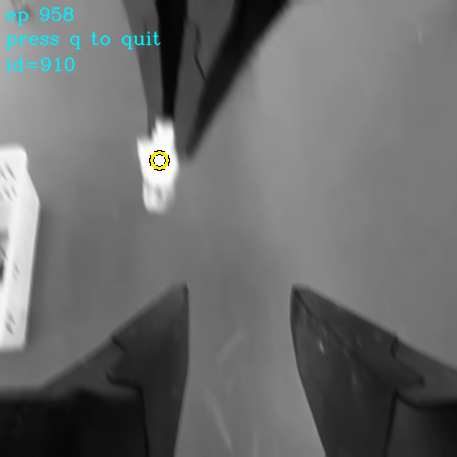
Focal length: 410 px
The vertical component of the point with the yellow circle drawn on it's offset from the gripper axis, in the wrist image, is 2.6 cm up.
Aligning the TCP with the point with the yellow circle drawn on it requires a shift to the left.
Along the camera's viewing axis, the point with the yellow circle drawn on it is 16.6 cm out.
